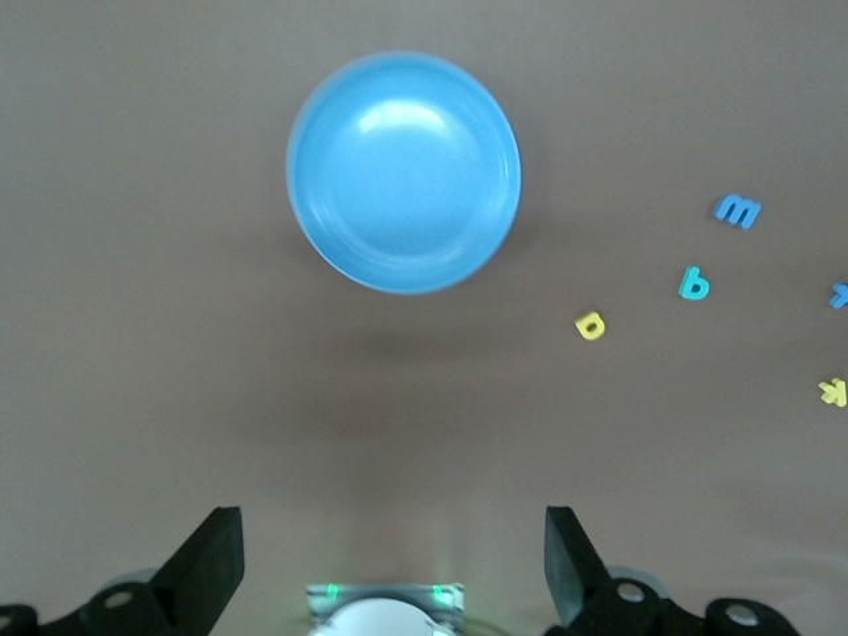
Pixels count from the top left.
Q1. Advance the TCP 18 centimetres along its approach direction: would it remain short of the blue plate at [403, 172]? Yes or no?
A1. yes

